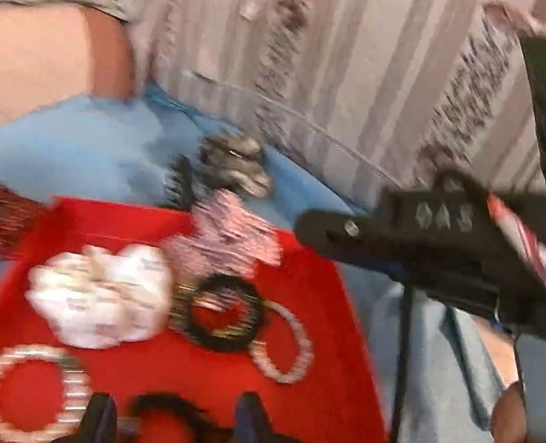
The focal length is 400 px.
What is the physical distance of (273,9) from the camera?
521 millimetres

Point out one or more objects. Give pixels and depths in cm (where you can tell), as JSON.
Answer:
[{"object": "pink striped scrunchie", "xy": [224, 237], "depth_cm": 30.0}, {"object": "white scrunchie", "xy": [102, 295], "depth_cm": 21.0}, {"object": "black bead ring", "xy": [222, 311]}, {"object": "red tray", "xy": [316, 380], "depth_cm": 25.4}, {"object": "white beaded bracelet", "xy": [30, 406]}]

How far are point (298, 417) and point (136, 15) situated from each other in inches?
28.09

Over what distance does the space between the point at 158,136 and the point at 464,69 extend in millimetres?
402

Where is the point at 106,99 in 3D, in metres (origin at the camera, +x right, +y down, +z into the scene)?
(-0.270, -0.221, 0.624)

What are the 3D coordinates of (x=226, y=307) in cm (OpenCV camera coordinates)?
(-3.4, 6.3, 28.6)

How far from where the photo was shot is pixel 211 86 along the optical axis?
61.7 centimetres

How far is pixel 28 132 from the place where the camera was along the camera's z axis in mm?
465

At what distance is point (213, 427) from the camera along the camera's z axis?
7.70 inches

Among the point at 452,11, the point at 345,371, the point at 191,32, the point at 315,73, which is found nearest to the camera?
the point at 345,371

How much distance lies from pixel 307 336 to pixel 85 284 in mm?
161

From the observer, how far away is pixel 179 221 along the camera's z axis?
1.058 ft

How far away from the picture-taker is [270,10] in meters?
0.525

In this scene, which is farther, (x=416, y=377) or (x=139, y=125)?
(x=139, y=125)

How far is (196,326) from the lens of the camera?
246 millimetres

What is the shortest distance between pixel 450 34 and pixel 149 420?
0.475 meters

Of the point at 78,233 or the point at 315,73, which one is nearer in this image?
the point at 78,233

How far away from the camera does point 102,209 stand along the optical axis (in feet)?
1.014
